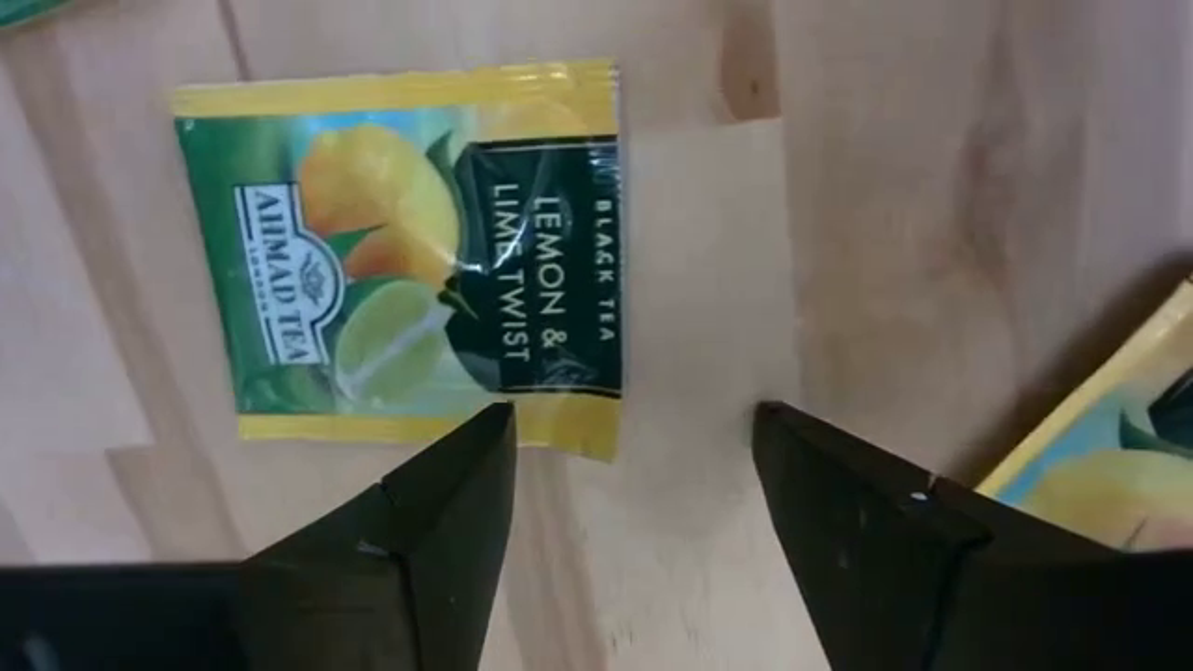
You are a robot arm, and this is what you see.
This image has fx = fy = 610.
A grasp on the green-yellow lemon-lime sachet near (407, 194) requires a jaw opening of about 72 millimetres.
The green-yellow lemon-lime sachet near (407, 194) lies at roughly 98 millimetres from the camera.
